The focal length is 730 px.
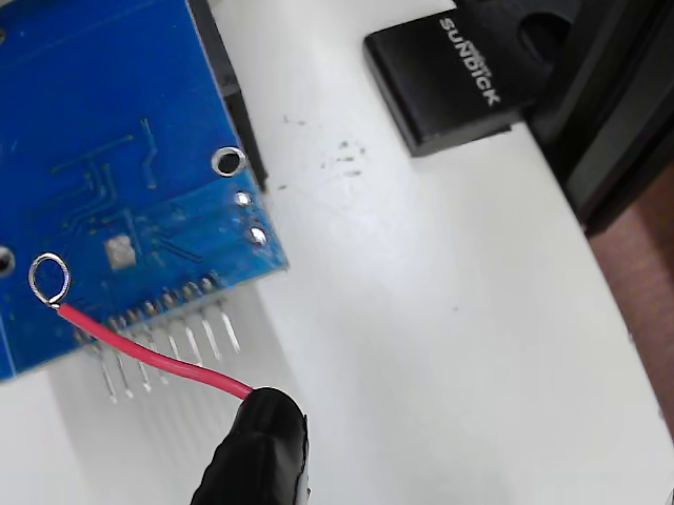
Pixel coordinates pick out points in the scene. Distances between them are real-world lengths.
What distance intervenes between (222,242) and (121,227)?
0.021m

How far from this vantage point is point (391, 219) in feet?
0.638

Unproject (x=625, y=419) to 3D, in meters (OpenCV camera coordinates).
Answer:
(0.073, 0.045, 0.180)

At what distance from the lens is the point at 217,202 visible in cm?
13.9

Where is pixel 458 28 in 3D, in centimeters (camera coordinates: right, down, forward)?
(3.0, -6.6, 20.2)

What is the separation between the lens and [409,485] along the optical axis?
0.175 metres

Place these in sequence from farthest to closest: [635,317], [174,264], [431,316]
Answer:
[635,317] → [431,316] → [174,264]

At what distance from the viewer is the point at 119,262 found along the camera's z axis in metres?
0.135

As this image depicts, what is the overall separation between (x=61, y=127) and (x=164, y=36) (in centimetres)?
3.0

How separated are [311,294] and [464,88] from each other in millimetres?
70

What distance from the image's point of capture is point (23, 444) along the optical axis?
0.175 m

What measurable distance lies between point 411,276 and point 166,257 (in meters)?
0.074

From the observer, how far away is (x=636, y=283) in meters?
0.371

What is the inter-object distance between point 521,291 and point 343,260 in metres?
0.048

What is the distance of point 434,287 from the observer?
0.622ft

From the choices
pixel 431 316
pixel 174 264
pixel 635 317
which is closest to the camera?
pixel 174 264

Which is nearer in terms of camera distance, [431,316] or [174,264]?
[174,264]

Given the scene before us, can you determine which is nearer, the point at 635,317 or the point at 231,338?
the point at 231,338

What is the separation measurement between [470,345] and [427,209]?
0.126 feet

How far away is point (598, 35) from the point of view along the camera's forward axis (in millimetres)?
147

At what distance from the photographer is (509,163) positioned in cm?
20.0

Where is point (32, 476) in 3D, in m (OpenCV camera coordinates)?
(-0.090, 0.061, 0.172)
